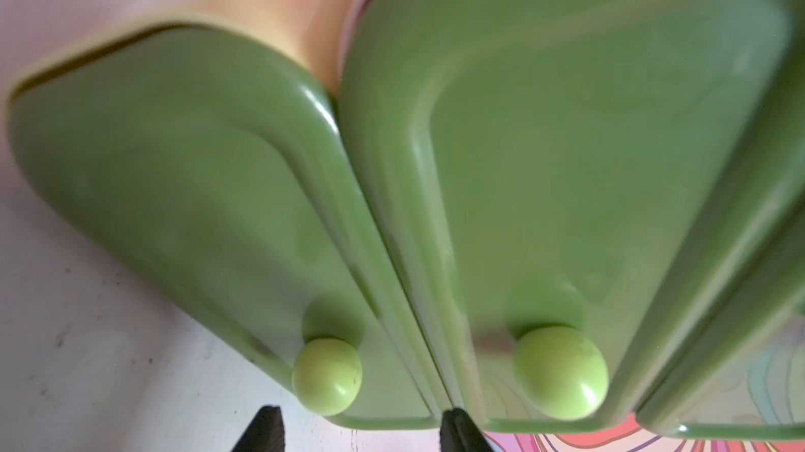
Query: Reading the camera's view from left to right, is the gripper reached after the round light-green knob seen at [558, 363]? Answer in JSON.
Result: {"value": "no"}
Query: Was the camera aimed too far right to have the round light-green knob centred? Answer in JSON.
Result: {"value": "no"}
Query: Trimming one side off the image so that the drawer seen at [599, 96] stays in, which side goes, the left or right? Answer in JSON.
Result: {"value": "left"}
